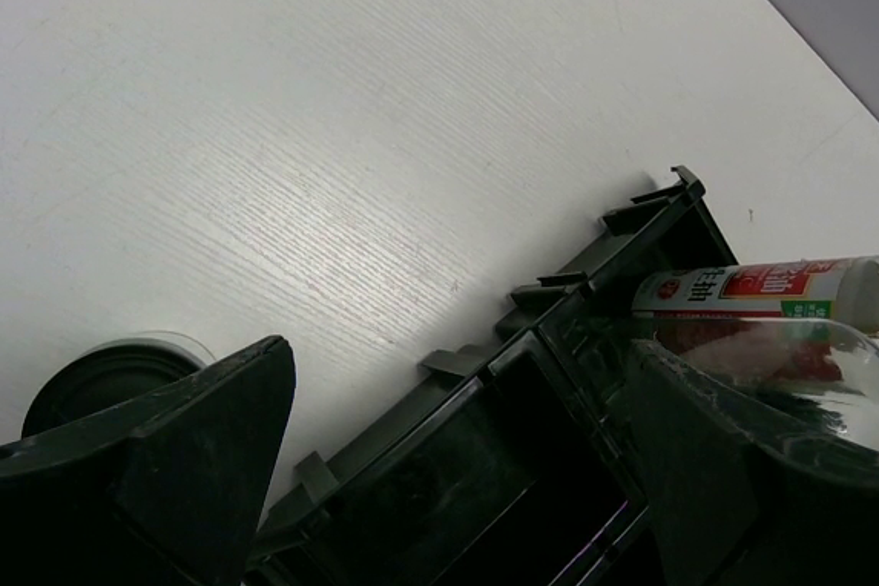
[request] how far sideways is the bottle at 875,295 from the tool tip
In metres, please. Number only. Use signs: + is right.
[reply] +0.169
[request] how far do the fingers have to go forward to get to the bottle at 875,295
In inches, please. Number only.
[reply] 2.8
